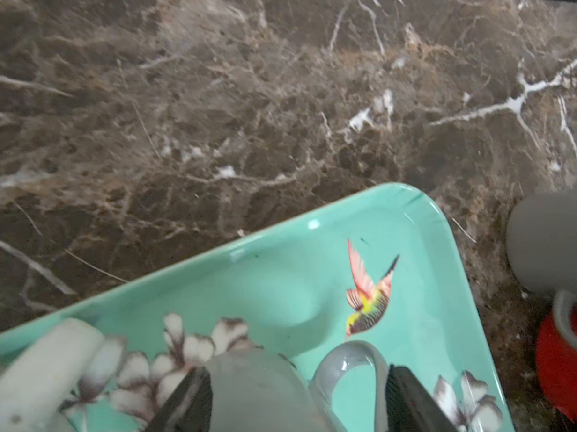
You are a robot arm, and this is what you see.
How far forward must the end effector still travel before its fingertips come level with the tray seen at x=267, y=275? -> Estimated 7.8 cm.
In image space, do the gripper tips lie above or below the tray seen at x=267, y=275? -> In the camera image, the gripper tips are below the tray seen at x=267, y=275.
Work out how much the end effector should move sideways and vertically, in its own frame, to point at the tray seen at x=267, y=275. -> Go 1.6 cm left and 2.2 cm down.
